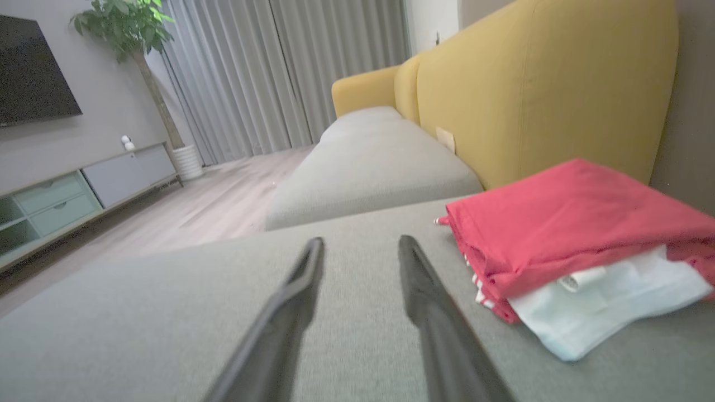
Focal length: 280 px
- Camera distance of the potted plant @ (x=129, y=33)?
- Roughly 261.7 cm.
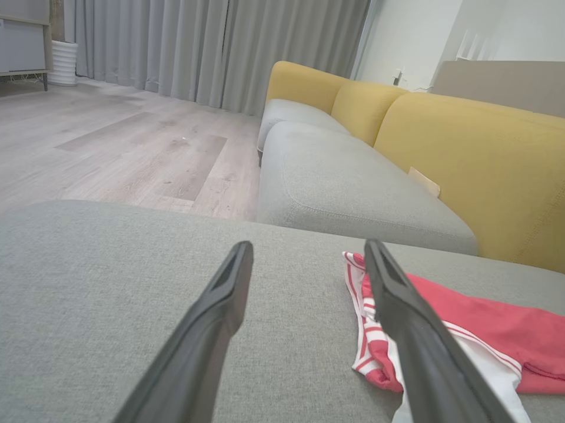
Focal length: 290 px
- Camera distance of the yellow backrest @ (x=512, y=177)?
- Roughly 71.6 cm.
